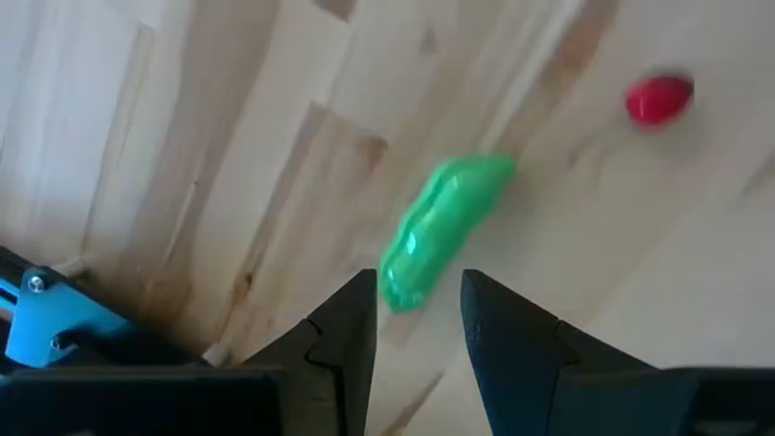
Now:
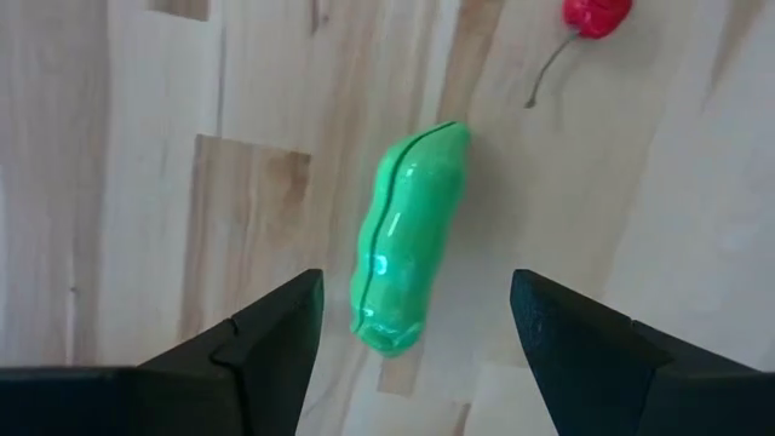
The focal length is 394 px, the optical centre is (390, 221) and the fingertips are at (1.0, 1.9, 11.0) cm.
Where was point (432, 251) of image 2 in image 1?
[452, 246]
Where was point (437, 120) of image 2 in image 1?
[494, 148]
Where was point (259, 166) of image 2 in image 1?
[350, 139]
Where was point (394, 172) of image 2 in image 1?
[444, 179]
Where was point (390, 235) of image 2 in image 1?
[425, 224]
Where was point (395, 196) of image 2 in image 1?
[439, 197]
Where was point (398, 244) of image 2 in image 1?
[429, 232]
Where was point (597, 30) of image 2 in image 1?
[647, 119]
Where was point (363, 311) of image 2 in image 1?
[387, 271]
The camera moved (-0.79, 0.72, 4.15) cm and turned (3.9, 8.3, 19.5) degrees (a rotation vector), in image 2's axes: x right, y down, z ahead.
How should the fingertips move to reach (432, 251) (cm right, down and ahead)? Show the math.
Match in image 1: (452, 246)
Lens distortion: small
Corrected for the turn = (452, 246) rotated by (-3.9, -8.3, -19.5) degrees = (405, 260)
Parallax in x = 405 - 432 = -27 px
Pixels from centre = 405 - 390 = 15 px
Depth = (focal length * move right - pixels from centre * move ahead) / parallax = (394 * (-0.79) - 15 * 4.15) / (-27) = (-311.26 - 62.25) / (-27) = -373.51 / (-27) = 13.8 cm
Right of the camera = (x - centre x) * depth / focal length = (432 - 390) * 13.8 / 394 = 1.5 cm
Down from the camera = (y - centre y) * depth / focal length = (251 - 221) * 13.8 / 394 = 1.1 cm
From the fingertips = (right, down, depth) - fingertips = (1.5, 1.1, 13.8) - (1.0, 1.9, 11.0) = (0.5, -0.8, 2.8) cm
Between the fingers? no
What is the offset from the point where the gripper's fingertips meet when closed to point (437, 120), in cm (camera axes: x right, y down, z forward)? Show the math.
Match in image 1: (494, 148)
Lens distortion: small
Corrected for the turn = (494, 148) rotated by (-3.9, -8.3, -19.5) degrees = (410, 156)
Parallax in y = 156 - 120 = 36 px
Pixels from centre = 156 - 221 = -65 px
Depth = (focal length * move down - pixels from centre * move ahead) / parallax = (394 * 0.72 - (-65) * 4.15) / 36 = (283.68 - (-269.75)) / 36 = 553.43 / 36 = 15.4 cm
Right of the camera = (x - centre x) * depth / focal length = (437 - 390) * 15.4 / 394 = 1.8 cm
Down from the camera = (y - centre y) * depth / focal length = (120 - 221) * 15.4 / 394 = -3.9 cm
From the fingertips = (right, down, depth) - fingertips = (1.8, -3.9, 15.4) - (1.0, 1.9, 11.0) = (0.8, -5.8, 4.4) cm
Between the fingers? no
